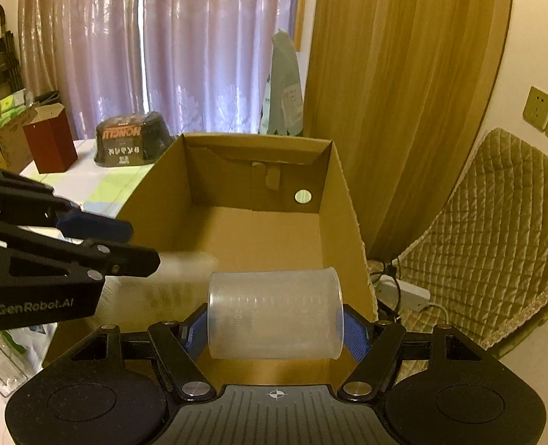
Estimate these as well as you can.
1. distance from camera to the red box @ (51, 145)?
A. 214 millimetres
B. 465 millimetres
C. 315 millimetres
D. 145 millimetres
B
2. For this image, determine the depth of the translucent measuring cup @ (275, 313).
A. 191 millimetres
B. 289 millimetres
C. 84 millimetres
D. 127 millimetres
D
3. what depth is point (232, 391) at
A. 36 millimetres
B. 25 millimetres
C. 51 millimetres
C
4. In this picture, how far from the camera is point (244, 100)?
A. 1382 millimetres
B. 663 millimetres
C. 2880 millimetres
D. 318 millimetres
A
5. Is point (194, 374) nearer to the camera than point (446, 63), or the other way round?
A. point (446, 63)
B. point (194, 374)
B
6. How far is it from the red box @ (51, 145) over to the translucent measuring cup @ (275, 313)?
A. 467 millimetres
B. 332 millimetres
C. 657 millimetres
C
